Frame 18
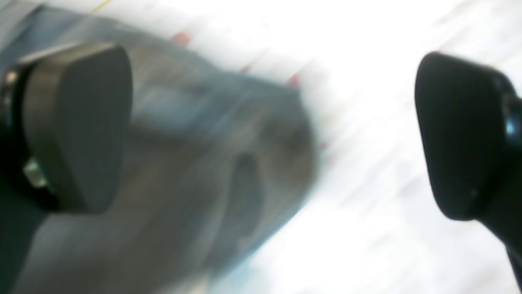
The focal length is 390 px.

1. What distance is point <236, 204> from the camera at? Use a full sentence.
The scene depth at point <236, 204> is 0.242 m.
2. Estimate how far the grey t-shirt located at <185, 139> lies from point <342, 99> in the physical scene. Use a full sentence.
Between point <342, 99> and the grey t-shirt located at <185, 139>, the distance is 0.102 m.
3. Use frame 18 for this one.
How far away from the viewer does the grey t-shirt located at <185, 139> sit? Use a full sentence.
In camera coordinates, the grey t-shirt located at <185, 139> has a depth of 0.242 m.
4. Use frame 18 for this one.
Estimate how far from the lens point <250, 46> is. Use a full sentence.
Looking through the camera, point <250, 46> is about 0.245 m away.
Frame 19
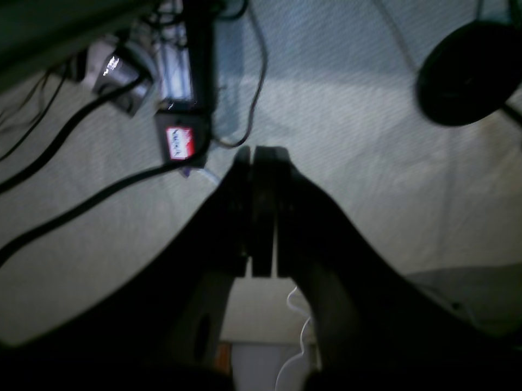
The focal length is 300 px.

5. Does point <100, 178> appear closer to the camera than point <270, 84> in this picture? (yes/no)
no
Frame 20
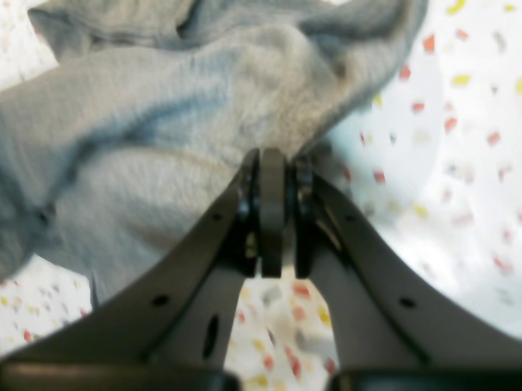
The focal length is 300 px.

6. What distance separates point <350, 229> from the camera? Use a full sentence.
Measured from the camera, point <350, 229> is 0.077 m away.
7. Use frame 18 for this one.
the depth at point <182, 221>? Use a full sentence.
The distance from the camera to point <182, 221> is 0.240 m.
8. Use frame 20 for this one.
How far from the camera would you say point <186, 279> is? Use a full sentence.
Point <186, 279> sits 0.065 m from the camera.
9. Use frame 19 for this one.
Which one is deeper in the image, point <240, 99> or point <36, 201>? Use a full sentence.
Comparing point <36, 201> with point <240, 99>, the object at greater depth is point <36, 201>.
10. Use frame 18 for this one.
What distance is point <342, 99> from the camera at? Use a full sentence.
Point <342, 99> has a depth from the camera of 0.246 m.
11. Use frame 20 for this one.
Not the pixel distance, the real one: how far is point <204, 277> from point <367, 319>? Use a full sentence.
Point <367, 319> lies at a distance from point <204, 277> of about 0.036 m.
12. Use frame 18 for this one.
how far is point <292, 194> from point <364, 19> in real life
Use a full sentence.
Point <364, 19> and point <292, 194> are 0.123 m apart.
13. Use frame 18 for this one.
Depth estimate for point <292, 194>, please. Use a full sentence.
From the lens, point <292, 194> is about 0.243 m away.
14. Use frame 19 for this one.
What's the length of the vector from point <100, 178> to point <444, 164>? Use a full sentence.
The distance of point <100, 178> from point <444, 164> is about 0.347 m.
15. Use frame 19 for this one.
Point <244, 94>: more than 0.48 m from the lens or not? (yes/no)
no
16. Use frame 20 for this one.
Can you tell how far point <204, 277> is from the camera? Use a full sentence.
The picture puts point <204, 277> at a depth of 0.066 m.
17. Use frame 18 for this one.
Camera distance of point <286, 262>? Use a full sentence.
Looking through the camera, point <286, 262> is about 0.241 m away.
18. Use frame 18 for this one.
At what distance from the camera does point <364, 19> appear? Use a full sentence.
Along the camera's viewing axis, point <364, 19> is 0.248 m out.
